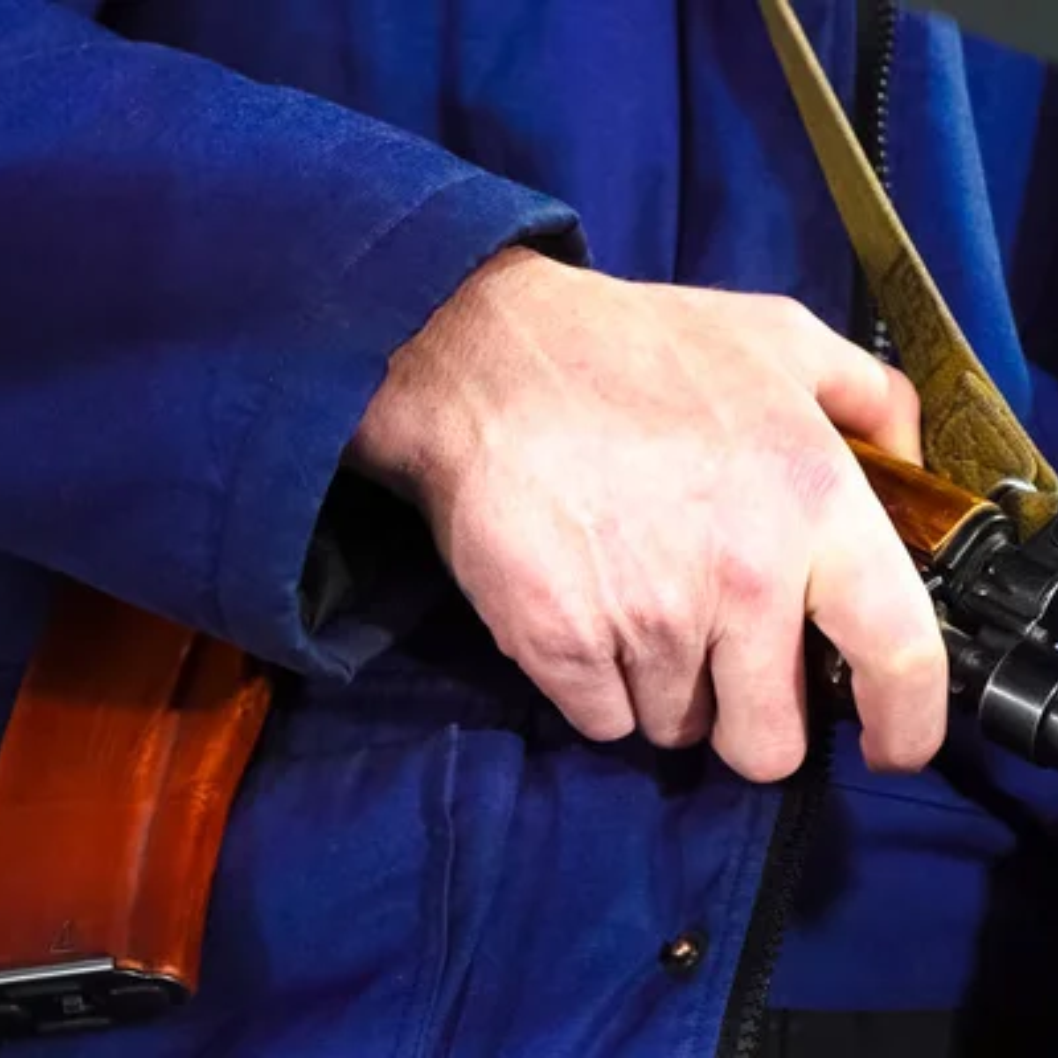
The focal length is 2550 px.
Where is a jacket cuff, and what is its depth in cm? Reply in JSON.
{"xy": [313, 432], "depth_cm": 59.6}
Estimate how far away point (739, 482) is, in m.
0.63
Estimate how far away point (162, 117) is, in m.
0.62
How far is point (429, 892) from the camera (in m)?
0.69
